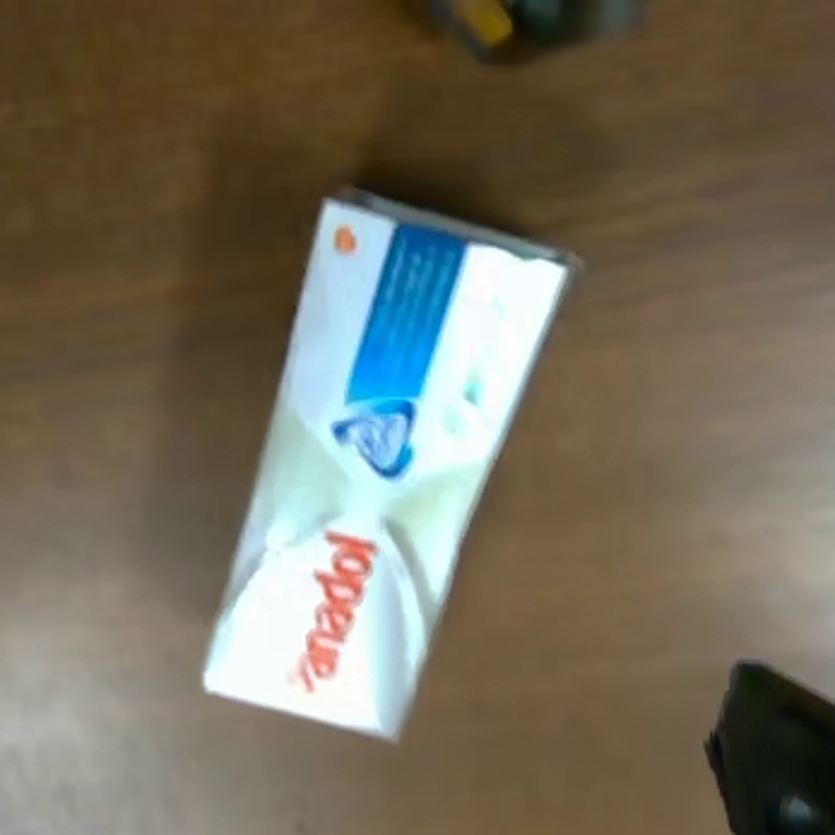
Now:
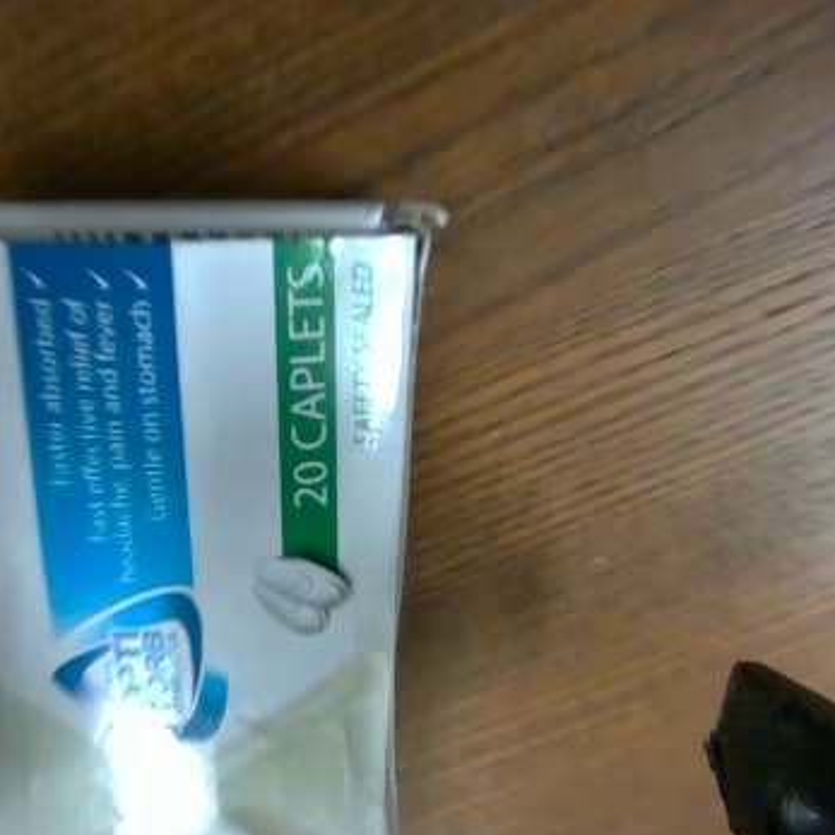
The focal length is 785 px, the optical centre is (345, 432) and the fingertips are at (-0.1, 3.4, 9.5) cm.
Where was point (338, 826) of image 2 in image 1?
[432, 546]
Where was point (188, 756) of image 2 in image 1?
[379, 486]
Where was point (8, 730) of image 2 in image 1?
[297, 446]
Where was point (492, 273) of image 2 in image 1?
[586, 295]
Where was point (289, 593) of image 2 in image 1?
[458, 418]
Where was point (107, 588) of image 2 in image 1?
[377, 389]
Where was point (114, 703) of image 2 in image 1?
[356, 448]
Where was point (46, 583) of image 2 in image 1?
[349, 378]
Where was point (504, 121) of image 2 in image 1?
[614, 220]
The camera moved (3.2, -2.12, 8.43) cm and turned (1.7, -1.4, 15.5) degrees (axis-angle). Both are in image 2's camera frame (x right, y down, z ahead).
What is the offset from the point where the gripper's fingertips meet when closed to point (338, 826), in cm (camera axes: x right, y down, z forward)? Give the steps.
Match in image 1: (432, 546)
Lens distortion: small
With the camera's turn undone = (432, 546) rotated by (-1.7, 1.4, -15.5) degrees = (482, 540)
Disparity in y = 540 - 826 = -286 px
Pixels from centre = 540 - 432 = 108 px
Depth = (focal length * move down - pixels from centre * move ahead) / disparity = (785 * (-2.12) - 108 * 8.43) / (-286) = (-1664.2 - 910.44) / (-286) = -2574.64 / (-286) = 9.0 cm
Right of the camera = (x - centre x) * depth / focal length = (338 - 345) * 9.0 / 785 = -0.1 cm
Down from the camera = (y - centre y) * depth / focal length = (826 - 432) * 9.0 / 785 = 4.5 cm
Offset = (right, down, depth) - fingertips = (-0.1, 4.5, 9.0) - (-0.1, 3.4, 9.5) = (0.0, 1.1, -0.5) cm
Between the fingers? yes
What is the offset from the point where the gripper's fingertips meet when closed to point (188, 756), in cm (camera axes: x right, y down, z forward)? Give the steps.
Match in image 1: (379, 486)
Lens distortion: small
With the camera's turn undone = (379, 486) rotated by (-1.7, 1.4, -15.5) degrees = (415, 496)
Disparity in y = 496 - 756 = -260 px
Pixels from centre = 496 - 432 = 64 px
Depth = (focal length * move down - pixels from centre * move ahead) / disparity = (785 * (-2.12) - 64 * 8.43) / (-260) = (-1664.2 - 539.52) / (-260) = -2203.72 / (-260) = 8.5 cm
Right of the camera = (x - centre x) * depth / focal length = (188 - 345) * 8.5 / 785 = -1.7 cm
Down from the camera = (y - centre y) * depth / focal length = (756 - 432) * 8.5 / 785 = 3.5 cm
Offset = (right, down, depth) - fingertips = (-1.7, 3.5, 8.5) - (-0.1, 3.4, 9.5) = (-1.6, 0.1, -1.0) cm
Between the fingers? yes
